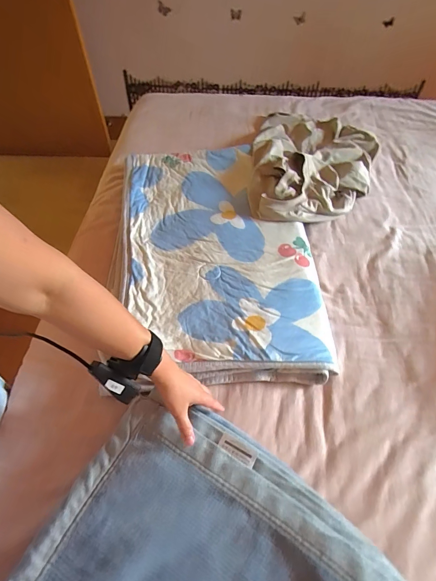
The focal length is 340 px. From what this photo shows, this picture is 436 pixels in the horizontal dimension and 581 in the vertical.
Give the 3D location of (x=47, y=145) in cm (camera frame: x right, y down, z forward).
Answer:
(-97.2, -83.1, 189.8)

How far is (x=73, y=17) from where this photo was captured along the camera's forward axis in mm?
1363

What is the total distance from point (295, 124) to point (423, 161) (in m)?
0.403

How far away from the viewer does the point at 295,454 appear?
22.49 inches

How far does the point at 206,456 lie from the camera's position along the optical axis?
509 mm

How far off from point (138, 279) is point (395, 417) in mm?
555

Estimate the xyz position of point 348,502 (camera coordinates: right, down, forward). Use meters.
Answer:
(0.200, 0.326, 0.532)

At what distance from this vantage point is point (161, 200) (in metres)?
0.879

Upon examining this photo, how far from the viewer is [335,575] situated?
1.409 ft

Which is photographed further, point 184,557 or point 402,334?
point 402,334

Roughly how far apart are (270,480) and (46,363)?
468 millimetres

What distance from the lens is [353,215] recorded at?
0.891 meters

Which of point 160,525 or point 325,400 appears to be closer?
point 160,525

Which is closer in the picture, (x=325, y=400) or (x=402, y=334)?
(x=325, y=400)

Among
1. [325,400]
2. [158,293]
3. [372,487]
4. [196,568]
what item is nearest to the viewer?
[196,568]

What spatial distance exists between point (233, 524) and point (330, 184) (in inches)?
30.26

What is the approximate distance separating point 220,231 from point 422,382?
0.515 meters

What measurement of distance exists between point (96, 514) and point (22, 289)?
0.344 meters

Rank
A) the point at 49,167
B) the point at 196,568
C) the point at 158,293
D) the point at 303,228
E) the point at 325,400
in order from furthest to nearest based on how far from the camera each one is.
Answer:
the point at 49,167
the point at 303,228
the point at 158,293
the point at 325,400
the point at 196,568

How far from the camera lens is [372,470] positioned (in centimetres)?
56.0

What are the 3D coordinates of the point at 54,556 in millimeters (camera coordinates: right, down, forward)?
(-212, 345, 439)

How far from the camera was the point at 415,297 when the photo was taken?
0.753m

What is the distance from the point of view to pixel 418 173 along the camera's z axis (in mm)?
1013
